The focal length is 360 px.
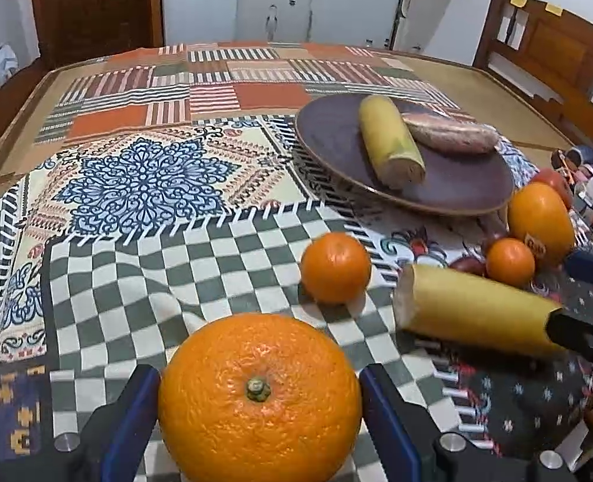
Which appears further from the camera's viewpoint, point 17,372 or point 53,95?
point 53,95

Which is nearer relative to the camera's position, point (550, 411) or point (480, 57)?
point (550, 411)

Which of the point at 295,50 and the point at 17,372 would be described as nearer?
the point at 17,372

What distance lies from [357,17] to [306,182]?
2.188 meters

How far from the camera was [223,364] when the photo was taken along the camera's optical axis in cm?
9.5

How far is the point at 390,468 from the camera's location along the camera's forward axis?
7.8 cm

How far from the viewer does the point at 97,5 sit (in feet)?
6.053

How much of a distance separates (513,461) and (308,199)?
0.688ft

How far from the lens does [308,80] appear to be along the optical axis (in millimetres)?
924

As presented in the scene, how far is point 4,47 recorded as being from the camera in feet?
3.831

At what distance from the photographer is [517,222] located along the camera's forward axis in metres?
0.221

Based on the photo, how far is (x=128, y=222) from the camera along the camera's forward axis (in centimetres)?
22.1

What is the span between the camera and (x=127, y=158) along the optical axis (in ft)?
0.904

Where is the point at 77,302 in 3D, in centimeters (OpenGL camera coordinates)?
(-11.5, -3.1, -16.3)

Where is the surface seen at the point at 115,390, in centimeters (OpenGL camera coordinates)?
(-7.9, -6.4, -13.4)

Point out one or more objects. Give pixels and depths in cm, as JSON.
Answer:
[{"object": "dark plate", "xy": [466, 186], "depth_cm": 27.7}, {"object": "checked cloth", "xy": [166, 274], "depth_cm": 19.3}]

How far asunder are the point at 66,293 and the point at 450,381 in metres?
0.208

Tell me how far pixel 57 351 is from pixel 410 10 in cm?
235.0
